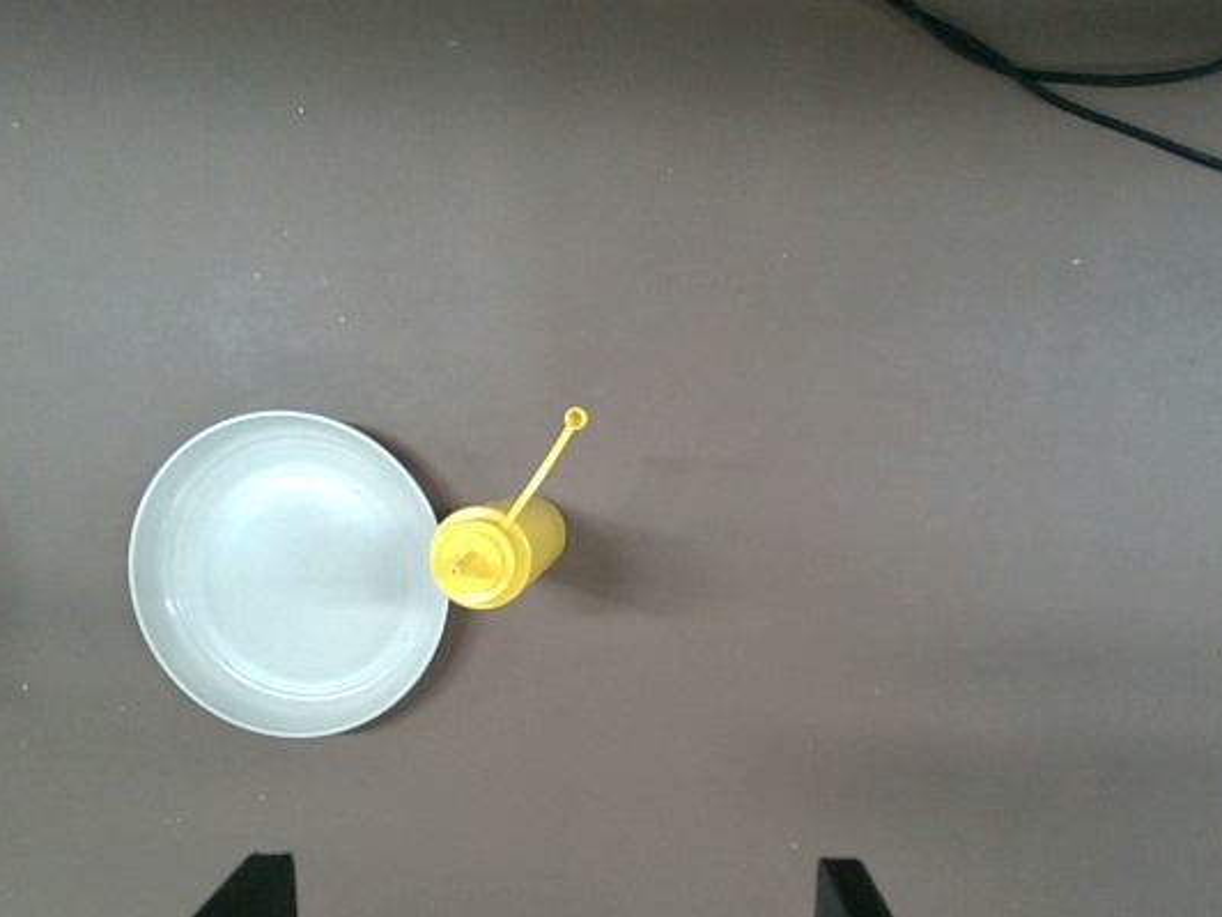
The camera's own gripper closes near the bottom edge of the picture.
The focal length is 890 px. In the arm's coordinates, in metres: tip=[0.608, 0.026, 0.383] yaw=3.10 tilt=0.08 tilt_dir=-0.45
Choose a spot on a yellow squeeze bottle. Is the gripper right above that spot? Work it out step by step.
Yellow squeeze bottle: at (492, 550)
Going straight down, the gripper lands at: (643, 599)
Gap right in the image ~ -0.061 m
Gap up in the image ~ 0.043 m
Image right, in the arm's axes = (cos(yaw), sin(yaw)) = (cos(3.10), sin(3.10)) = (-0.999, 0.042)
Image up, in the arm's axes = (-sin(yaw), cos(yaw)) = (-0.042, -0.999)
Move = gap right * image right + gap up * image up = -0.061 * (-0.999, 0.042) + 0.043 * (-0.042, -0.999) = (0.059, -0.046) m
Goal = tip + move = (0.608, 0.026) + (0.059, -0.046) = (0.667, -0.020) m
Distance to move = sqrt(0.059**2 + (-0.046)**2) = 0.075 m
Lined up (within 0.02 m)? 0.075 >= 0.02, so no
